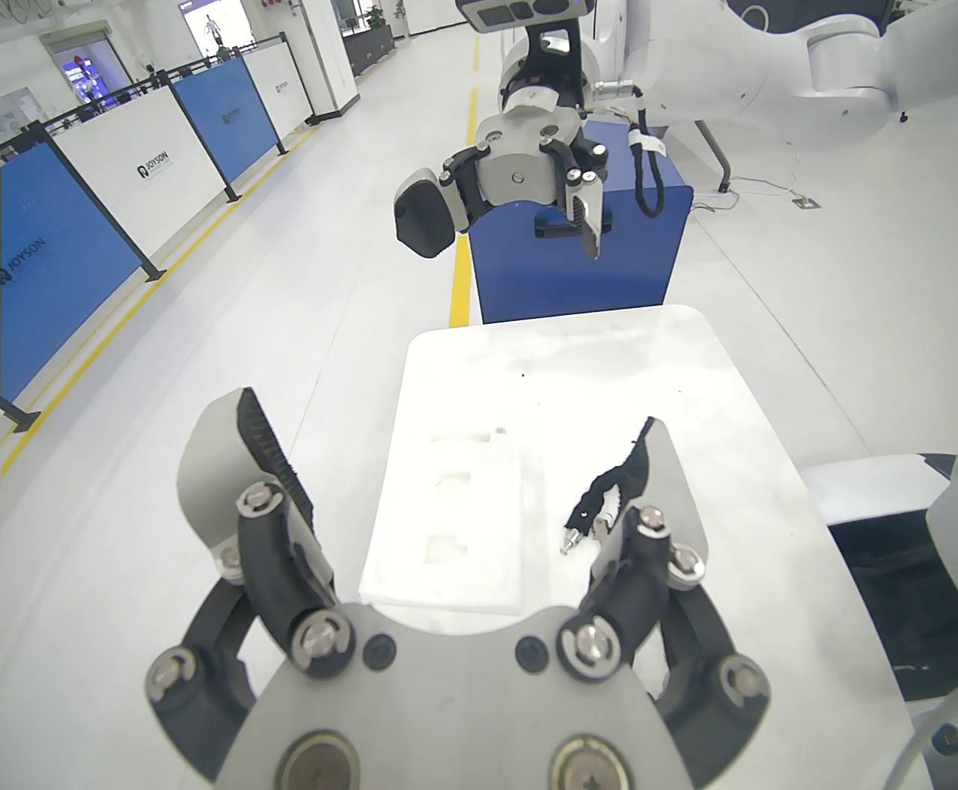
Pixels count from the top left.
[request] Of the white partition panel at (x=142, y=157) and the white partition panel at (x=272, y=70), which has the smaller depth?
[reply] The white partition panel at (x=142, y=157) sits closer.
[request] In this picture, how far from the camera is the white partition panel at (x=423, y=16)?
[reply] Maybe 551.5 cm.
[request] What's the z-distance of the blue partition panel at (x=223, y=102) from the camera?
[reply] 347.9 cm or so.
